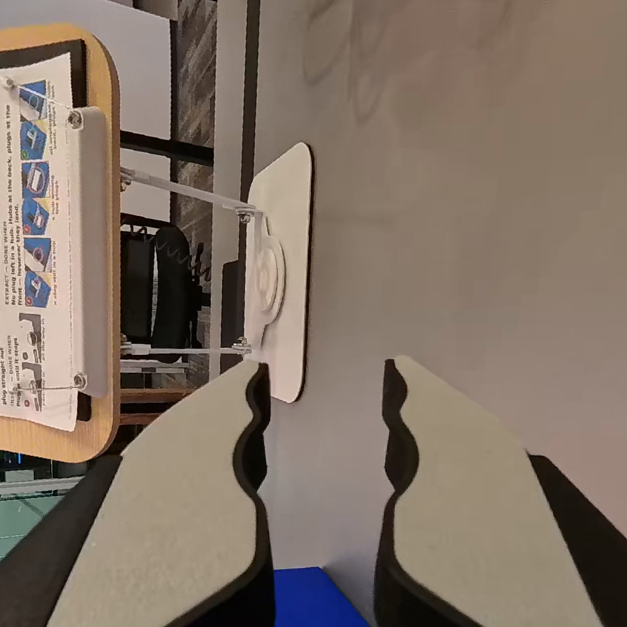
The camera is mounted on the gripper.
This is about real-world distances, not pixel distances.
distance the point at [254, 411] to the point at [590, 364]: 15.2 centimetres
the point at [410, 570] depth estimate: 6.5 centimetres
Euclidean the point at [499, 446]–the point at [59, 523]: 7.7 centimetres
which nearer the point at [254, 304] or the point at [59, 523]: the point at [59, 523]
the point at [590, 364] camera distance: 19.4 centimetres
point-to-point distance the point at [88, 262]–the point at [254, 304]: 19.1 centimetres
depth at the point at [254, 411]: 10.3 centimetres
